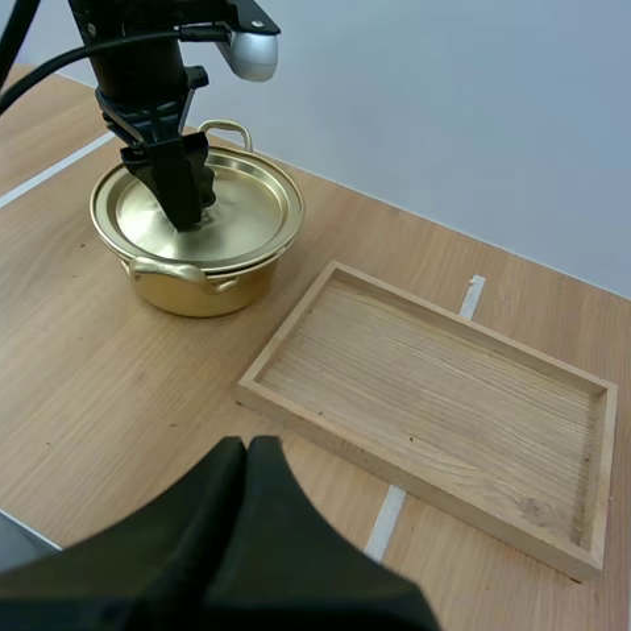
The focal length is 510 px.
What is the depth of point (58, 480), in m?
0.328
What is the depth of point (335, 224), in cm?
53.7
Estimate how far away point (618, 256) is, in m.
0.495
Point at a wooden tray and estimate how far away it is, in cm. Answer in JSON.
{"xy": [436, 382], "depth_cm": 40.7}
